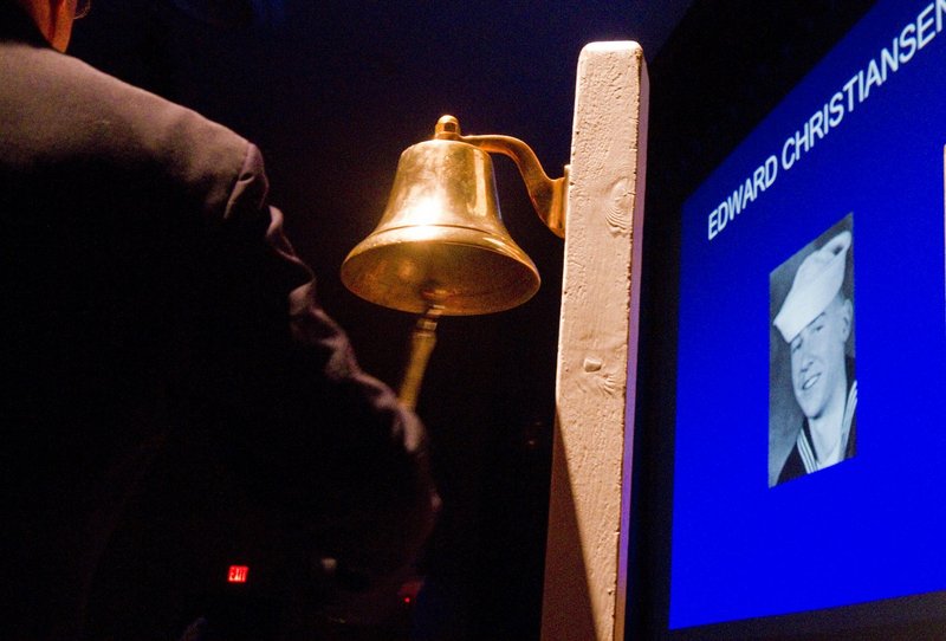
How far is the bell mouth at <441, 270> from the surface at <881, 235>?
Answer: 1.7 ft
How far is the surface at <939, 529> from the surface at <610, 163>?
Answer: 1.7 ft
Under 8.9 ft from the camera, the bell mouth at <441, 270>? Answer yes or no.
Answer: yes
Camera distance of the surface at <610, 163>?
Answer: 4.0 ft
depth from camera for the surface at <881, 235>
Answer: 5.2 ft
